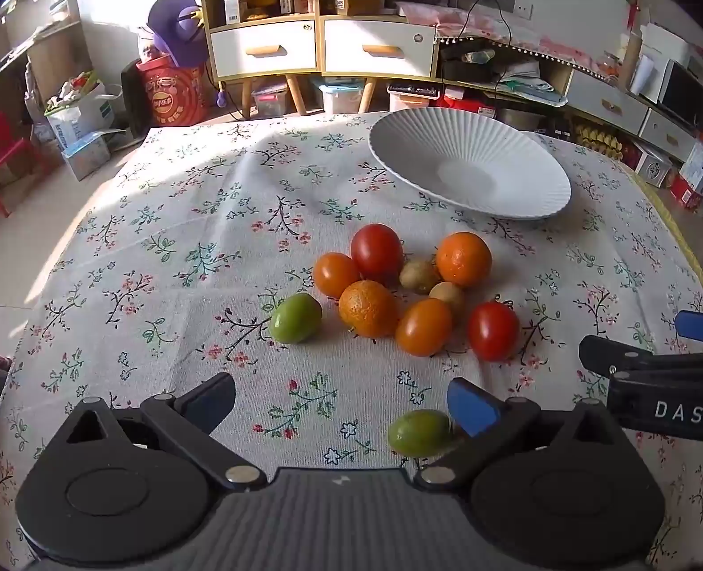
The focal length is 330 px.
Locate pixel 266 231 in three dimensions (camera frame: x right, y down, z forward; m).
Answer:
(-0.067, -0.044, 0.256)

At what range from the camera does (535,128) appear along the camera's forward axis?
103.6cm

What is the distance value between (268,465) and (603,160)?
565 millimetres

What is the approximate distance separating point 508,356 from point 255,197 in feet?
0.767

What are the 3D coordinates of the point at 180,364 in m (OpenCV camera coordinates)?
(-0.108, 0.049, 0.186)

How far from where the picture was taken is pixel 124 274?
0.229m

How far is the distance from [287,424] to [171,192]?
0.840 ft

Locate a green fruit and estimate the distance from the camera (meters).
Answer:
(296,318), 0.187 meters

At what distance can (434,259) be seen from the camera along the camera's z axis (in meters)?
0.242

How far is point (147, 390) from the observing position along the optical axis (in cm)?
17.3

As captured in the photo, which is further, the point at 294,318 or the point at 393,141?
the point at 393,141

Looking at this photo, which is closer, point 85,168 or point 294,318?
point 294,318

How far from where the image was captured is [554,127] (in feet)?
3.123

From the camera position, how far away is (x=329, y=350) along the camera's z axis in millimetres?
196

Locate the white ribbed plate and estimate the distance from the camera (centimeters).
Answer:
[520, 193], 27.7 centimeters

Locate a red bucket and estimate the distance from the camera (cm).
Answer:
(175, 95), 95.7 cm

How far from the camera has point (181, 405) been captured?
0.090m

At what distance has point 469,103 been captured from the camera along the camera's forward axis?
3.210 ft

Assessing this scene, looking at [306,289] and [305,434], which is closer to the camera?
[305,434]

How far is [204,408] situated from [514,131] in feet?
1.279
